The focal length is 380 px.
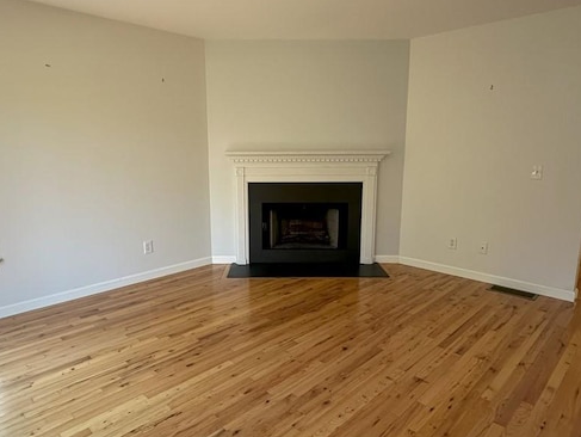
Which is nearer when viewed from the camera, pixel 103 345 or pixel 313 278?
pixel 103 345

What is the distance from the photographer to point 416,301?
3.45 meters

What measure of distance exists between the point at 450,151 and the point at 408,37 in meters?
1.27

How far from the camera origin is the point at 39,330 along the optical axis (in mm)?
2897

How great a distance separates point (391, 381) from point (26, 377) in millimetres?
2236

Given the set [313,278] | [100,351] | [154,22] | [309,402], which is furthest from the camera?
[313,278]

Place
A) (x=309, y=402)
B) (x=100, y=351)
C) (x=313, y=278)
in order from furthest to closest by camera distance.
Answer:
(x=313, y=278) > (x=100, y=351) > (x=309, y=402)

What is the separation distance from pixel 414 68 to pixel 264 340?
3.26 metres

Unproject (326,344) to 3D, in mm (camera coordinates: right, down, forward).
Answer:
(252, 894, 2698)

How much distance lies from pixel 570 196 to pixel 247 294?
304cm

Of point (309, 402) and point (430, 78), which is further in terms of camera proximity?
point (430, 78)

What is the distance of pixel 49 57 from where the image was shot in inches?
121

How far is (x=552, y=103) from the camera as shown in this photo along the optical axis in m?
3.39

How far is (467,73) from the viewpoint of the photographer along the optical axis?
12.5 feet

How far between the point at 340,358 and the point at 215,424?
937mm

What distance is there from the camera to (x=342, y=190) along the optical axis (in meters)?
4.32

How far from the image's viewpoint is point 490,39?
3.63m

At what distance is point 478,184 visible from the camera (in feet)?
12.8

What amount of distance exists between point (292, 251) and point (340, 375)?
7.34ft

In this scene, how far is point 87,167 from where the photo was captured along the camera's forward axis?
341cm

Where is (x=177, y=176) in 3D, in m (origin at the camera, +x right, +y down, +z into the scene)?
(-1.23, -0.46, 4.07)

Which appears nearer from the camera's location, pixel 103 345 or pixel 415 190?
pixel 103 345

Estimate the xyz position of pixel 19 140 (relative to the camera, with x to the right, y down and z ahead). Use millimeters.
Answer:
(-2190, -631, 3010)
